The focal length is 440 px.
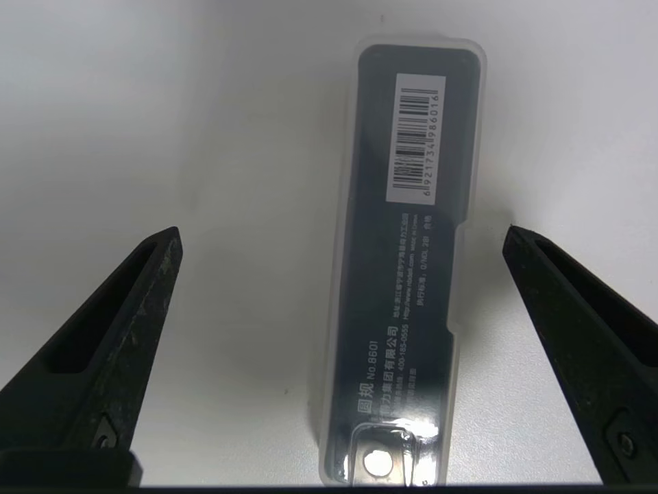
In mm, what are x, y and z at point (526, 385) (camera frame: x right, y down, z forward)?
(63, 44, 143)

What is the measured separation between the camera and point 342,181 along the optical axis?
0.13 meters

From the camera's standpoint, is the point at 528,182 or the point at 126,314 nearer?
the point at 126,314

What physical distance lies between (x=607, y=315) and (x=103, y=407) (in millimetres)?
96

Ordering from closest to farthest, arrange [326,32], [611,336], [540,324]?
1. [611,336]
2. [540,324]
3. [326,32]

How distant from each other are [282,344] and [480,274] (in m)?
0.07

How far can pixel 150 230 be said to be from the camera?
14.1 centimetres

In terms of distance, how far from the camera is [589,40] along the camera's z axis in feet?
0.45

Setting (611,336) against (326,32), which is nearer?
(611,336)

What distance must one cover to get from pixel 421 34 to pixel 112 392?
0.421 ft

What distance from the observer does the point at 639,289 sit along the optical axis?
0.463 ft

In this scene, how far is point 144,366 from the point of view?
9.0 centimetres

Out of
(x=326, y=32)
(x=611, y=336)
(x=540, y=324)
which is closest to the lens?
(x=611, y=336)

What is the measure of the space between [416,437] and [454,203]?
0.07 meters

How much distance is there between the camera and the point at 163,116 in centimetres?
13.9

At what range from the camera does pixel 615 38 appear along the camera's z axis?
0.14 metres

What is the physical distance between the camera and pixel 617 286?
0.14m

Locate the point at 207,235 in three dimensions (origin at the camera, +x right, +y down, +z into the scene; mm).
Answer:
(-39, -4, 141)

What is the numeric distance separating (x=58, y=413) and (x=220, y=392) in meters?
0.08

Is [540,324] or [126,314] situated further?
[540,324]

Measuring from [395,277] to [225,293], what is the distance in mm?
55

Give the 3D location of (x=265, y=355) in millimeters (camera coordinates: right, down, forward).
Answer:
(-21, 35, 142)

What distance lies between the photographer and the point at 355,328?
125 millimetres
